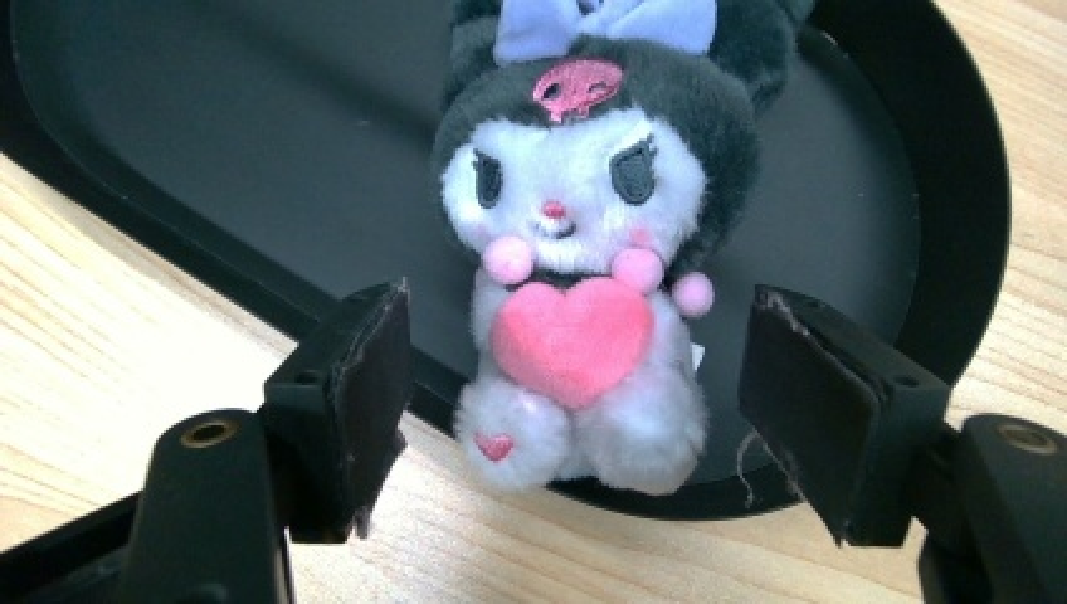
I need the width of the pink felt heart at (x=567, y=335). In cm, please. approximately 2.7 centimeters
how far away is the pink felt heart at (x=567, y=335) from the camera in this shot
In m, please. approximately 0.102 meters
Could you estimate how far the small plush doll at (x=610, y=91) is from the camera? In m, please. approximately 0.109 meters
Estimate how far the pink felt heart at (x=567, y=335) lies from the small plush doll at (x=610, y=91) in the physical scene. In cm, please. approximately 5.0 centimeters
